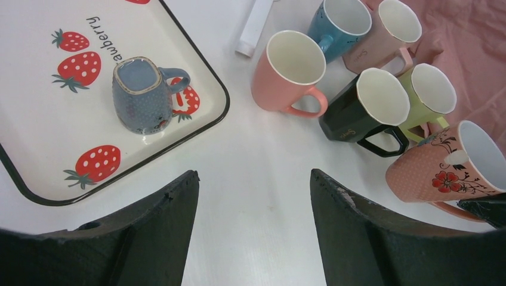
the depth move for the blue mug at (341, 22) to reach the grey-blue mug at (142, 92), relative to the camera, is closer
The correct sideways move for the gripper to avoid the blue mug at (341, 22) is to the left.
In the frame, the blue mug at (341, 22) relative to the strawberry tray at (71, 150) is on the right.
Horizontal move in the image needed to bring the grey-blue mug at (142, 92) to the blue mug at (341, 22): right.
